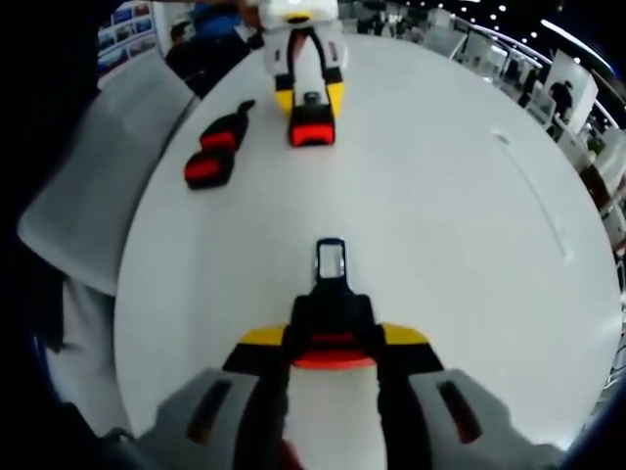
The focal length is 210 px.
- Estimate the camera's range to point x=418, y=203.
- Approximately 17.7cm.
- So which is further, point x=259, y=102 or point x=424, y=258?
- It's point x=259, y=102.
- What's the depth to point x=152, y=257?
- Roughly 15.3cm from the viewpoint.
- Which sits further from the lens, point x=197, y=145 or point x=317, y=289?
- Point x=197, y=145, it's more distant.
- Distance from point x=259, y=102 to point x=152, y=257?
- About 28.9cm.
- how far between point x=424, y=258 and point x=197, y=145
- ~31.0cm
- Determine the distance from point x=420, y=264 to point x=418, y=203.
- I'd say 6.2cm.
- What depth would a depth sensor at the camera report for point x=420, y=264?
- Approximately 14.9cm.
